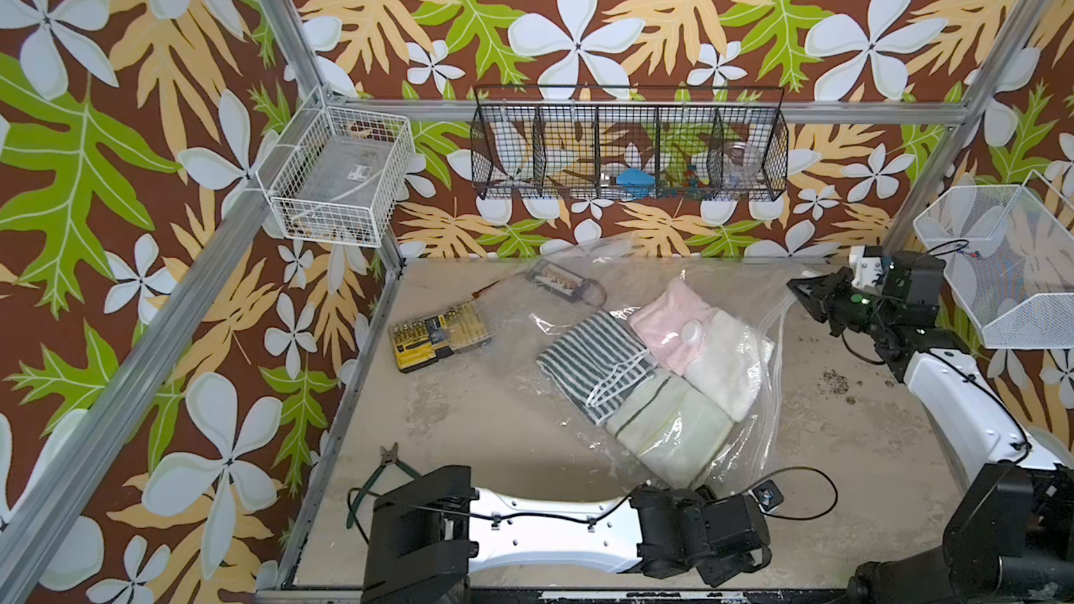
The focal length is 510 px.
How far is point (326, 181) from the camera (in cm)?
86.5
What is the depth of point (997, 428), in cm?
48.9
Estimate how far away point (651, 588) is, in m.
0.80
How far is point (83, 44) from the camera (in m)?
0.53
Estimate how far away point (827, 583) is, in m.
0.80
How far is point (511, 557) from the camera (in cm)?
44.1
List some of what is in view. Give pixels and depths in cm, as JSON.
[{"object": "black wire basket", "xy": [547, 143], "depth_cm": 99.4}, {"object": "white mesh basket", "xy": [1028, 273], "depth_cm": 82.8}, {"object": "white wire basket", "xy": [330, 169], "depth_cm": 89.0}]
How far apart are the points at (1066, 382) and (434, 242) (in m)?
1.23
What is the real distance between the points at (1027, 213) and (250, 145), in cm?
122.3
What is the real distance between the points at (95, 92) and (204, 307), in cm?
25.0
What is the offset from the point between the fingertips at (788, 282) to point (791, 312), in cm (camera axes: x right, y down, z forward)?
-0.1, 4.8, -1.9
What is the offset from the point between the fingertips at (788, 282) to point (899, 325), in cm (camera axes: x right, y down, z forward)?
8.5, 6.6, -17.5
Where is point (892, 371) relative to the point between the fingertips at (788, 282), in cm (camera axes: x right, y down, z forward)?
6.5, 12.3, -19.6
